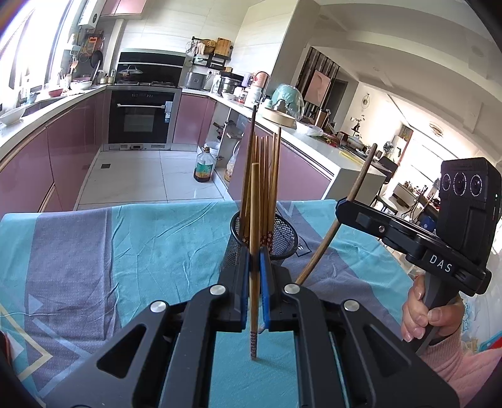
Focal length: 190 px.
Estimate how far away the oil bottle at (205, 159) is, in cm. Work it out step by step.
Actual size ≈ 32.9 cm
Opposite edges: (201, 182), (208, 146)
Size in pixels = √((208 − 201)² + (182 − 146)²) = 37 px
Depth = focal length × actual size / size in pixels = 190 × 32.9 / 37 = 168.9 cm
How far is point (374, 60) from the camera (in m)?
1.921
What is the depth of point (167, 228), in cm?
28.3
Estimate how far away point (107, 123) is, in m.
1.457
